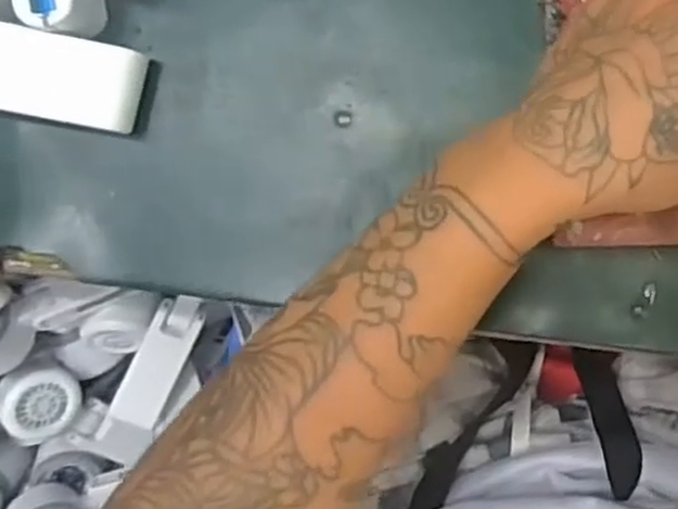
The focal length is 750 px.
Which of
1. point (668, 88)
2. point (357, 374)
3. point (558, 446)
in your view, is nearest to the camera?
point (668, 88)

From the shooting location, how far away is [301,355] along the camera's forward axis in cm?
29.4

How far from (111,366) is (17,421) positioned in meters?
0.081

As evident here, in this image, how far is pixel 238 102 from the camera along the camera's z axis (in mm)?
388

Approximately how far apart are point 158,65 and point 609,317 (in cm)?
25.4

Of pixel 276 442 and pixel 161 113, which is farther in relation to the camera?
pixel 161 113

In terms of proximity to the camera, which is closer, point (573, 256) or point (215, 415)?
point (215, 415)

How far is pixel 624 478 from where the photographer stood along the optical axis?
45.8cm

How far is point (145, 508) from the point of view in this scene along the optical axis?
30.6 centimetres

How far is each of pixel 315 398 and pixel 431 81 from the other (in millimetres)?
165

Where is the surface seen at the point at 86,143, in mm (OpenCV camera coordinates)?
(-116, -56, 396)

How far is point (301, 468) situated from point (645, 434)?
0.341m

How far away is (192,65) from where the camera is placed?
0.392 meters

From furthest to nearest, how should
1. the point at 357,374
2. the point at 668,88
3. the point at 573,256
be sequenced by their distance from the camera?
the point at 573,256
the point at 357,374
the point at 668,88

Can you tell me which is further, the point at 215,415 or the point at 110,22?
the point at 110,22

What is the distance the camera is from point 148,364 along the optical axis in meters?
0.711

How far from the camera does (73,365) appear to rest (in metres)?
0.763

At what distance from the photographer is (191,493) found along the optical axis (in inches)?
11.78

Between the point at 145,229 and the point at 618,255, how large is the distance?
0.747 feet

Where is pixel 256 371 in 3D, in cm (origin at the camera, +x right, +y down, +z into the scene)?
(-2.7, 4.1, 30.3)

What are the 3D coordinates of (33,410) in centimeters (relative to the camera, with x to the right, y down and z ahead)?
(-24.1, 12.1, 73.4)

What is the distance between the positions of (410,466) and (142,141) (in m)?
0.273

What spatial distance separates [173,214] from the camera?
392 mm
